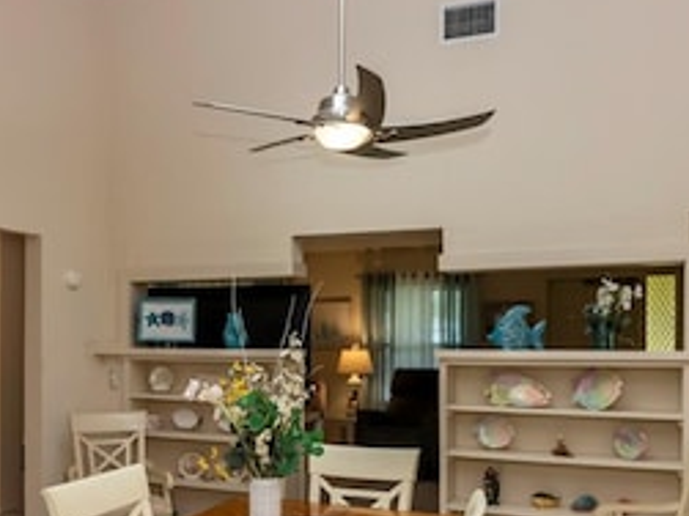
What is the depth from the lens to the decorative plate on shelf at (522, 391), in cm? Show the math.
Edge pixels: (486, 392), (552, 396)
Actual span across the line of sight ≈ 36.1 cm
Span in the image = √((552 − 486)² + (396 − 392)²) = 66 px
Focal length ≈ 780 px
Depth = focal length × actual span / span in the image = 780 × 36.1 / 66 = 426.6 cm
